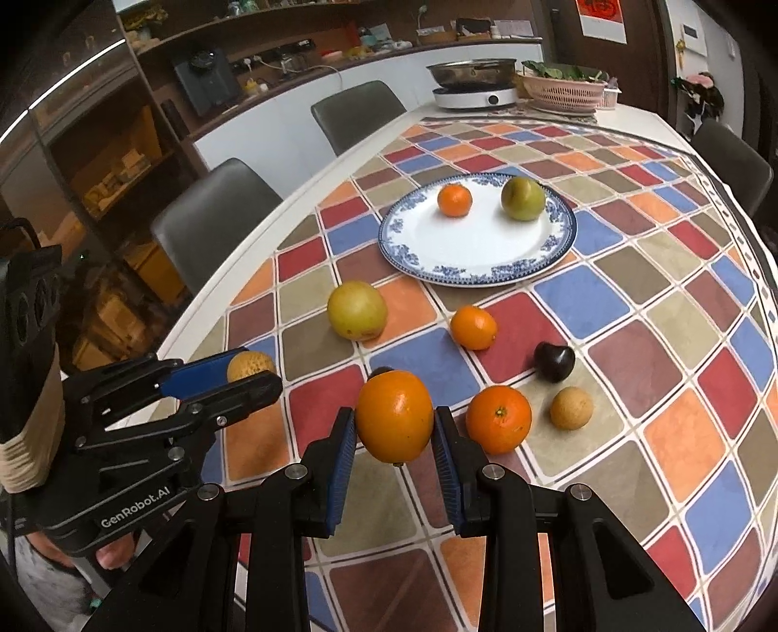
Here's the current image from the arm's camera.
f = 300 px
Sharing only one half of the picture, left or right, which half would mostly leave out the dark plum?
left
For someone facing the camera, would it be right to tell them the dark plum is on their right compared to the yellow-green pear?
no
